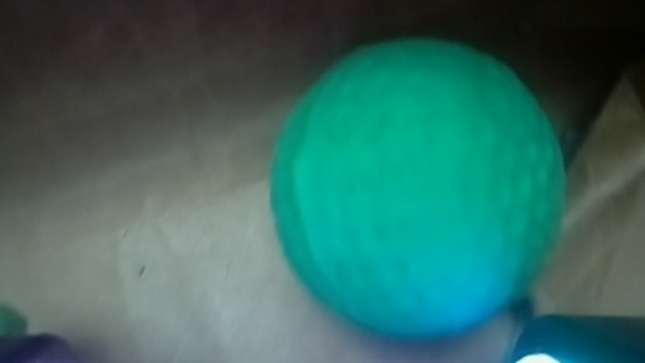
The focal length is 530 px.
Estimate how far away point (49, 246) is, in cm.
9.8
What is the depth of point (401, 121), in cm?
6.1
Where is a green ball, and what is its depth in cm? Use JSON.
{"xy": [419, 184], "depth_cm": 5.9}
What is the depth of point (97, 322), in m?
0.094
